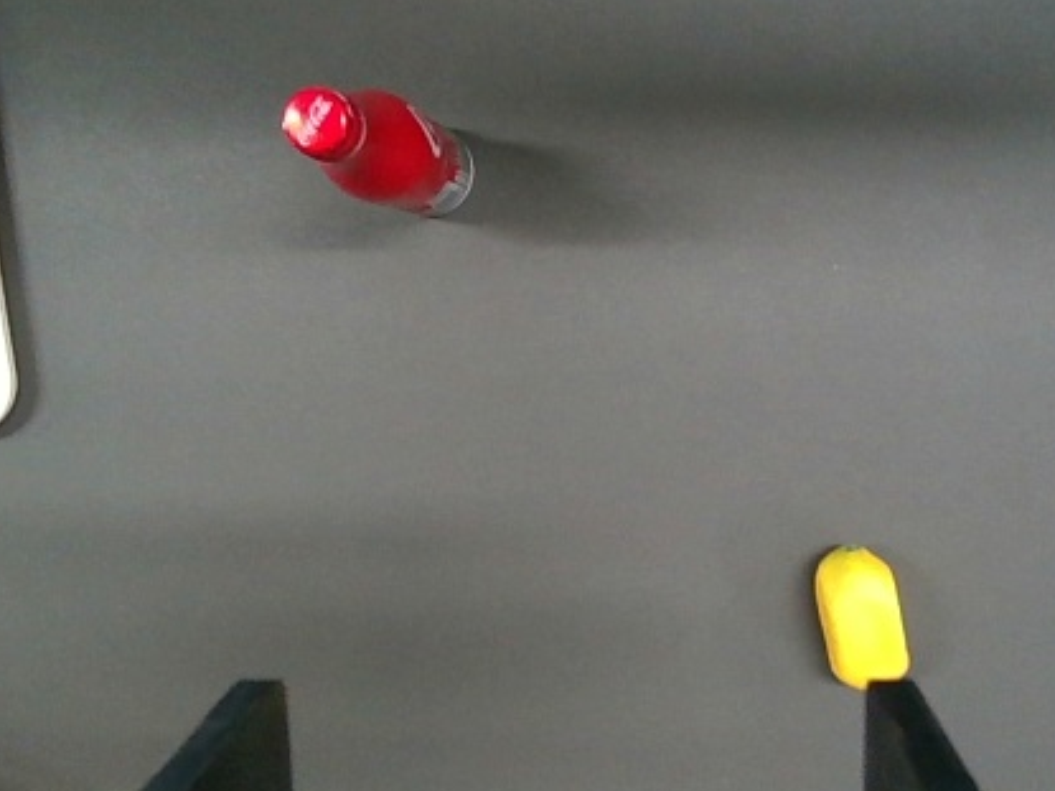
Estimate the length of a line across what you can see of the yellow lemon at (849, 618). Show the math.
True size: about 4.7 cm
Opposite edges: (821, 624), (900, 608)
Size in the image = sqrt((900 - 821)^2 + (624 - 608)^2) = 81 px
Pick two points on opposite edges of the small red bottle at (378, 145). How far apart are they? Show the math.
True size: about 5.1 cm
Opposite edges: (348, 191), (408, 102)
Size in the image = sqrt((408 - 348)^2 + (191 - 102)^2) = 107 px
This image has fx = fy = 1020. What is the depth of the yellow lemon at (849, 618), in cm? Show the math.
Distance from the camera = focal length * true size / size in the image = 1020 * 4.7 / 81 = 59.2 cm
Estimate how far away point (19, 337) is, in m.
0.61
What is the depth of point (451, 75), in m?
0.59
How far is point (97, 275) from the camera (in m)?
0.61
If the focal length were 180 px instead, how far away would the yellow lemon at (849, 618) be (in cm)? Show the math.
Distance from the camera = focal length * true size / size in the image = 180 * 4.7 / 81 = 10.4 cm
